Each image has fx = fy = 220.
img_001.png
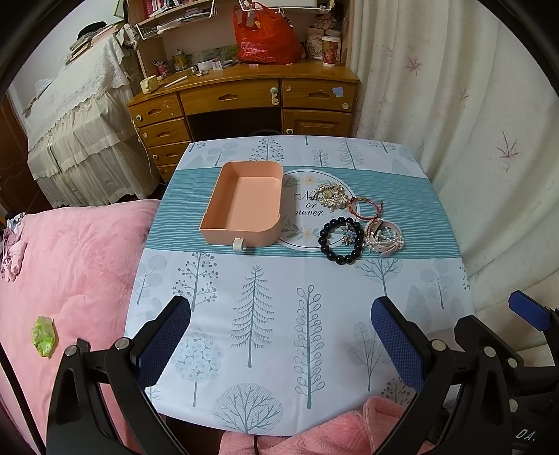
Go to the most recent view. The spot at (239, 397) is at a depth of 244 mm.
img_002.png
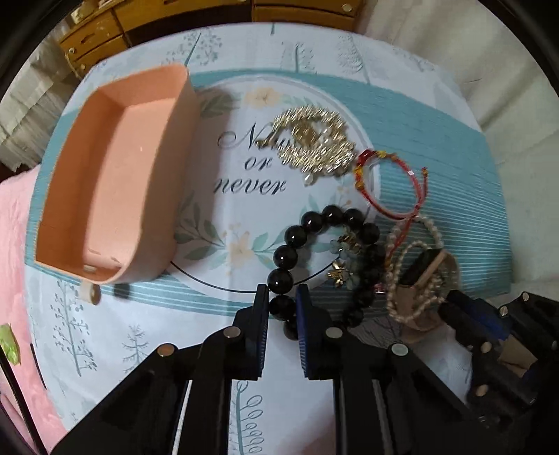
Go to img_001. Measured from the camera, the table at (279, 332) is 297 mm away.
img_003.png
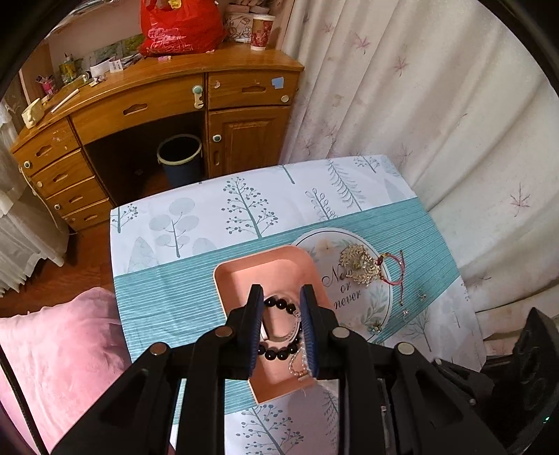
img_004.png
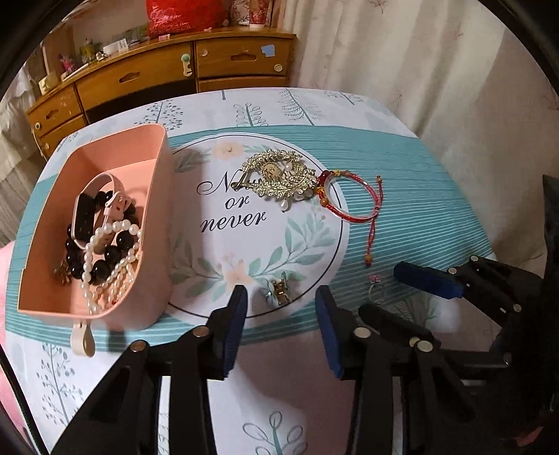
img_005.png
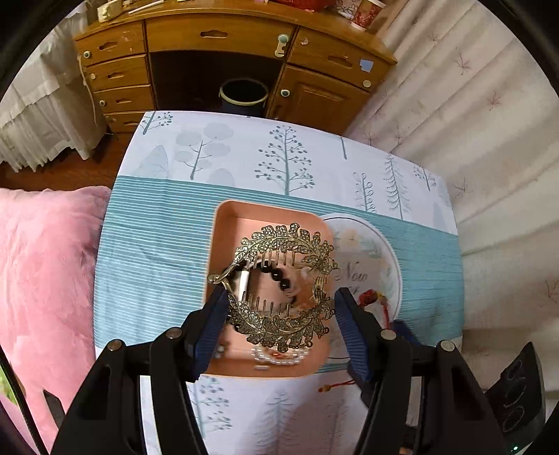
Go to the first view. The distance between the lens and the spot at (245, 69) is 815 mm.
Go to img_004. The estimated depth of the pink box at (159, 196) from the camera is 136 mm.
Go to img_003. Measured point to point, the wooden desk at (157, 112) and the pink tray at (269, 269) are 655 mm apart.
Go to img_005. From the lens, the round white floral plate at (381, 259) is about 297 mm away.
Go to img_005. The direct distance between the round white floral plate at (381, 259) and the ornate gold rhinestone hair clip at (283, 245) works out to 231 mm.
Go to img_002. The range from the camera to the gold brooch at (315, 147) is 157 mm.
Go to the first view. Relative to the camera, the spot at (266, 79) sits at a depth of 753 mm.
